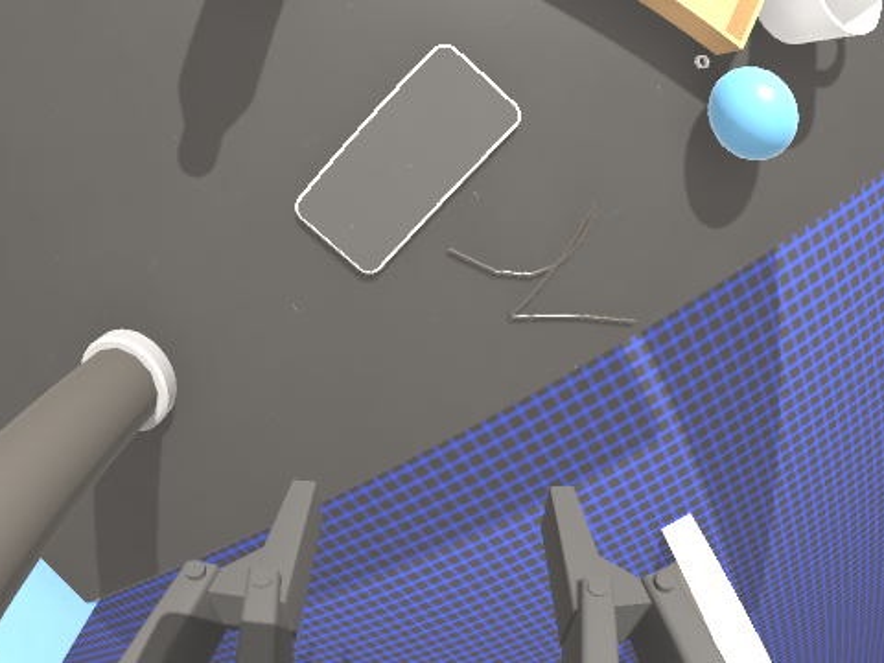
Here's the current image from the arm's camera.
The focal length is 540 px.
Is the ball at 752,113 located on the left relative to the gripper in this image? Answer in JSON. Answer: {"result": false}
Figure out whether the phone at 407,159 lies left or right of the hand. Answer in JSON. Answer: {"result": "left"}
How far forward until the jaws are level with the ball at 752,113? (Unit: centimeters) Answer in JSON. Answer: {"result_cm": 22.5}
